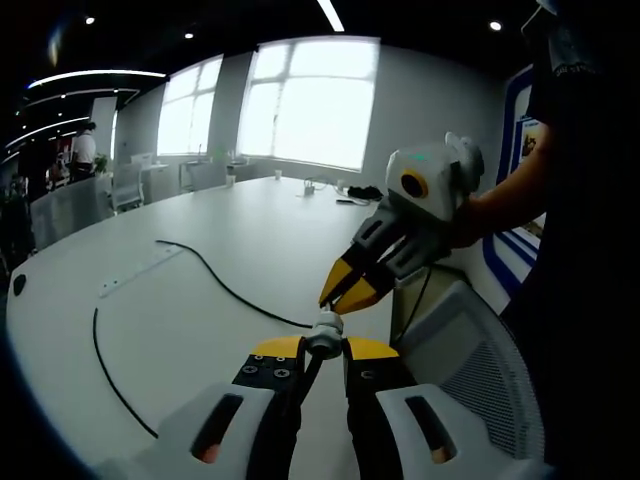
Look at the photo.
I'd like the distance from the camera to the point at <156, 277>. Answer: approximately 1.3 feet
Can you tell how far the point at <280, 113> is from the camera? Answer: approximately 8.1 feet
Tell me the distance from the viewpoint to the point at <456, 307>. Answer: approximately 0.9 feet
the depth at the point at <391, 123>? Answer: approximately 6.7 feet
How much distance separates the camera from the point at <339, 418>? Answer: approximately 0.7 feet
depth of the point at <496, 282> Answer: approximately 4.6 feet
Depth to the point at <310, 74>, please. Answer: approximately 7.0 feet
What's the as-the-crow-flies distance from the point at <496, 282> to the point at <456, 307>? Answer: approximately 5.9 feet
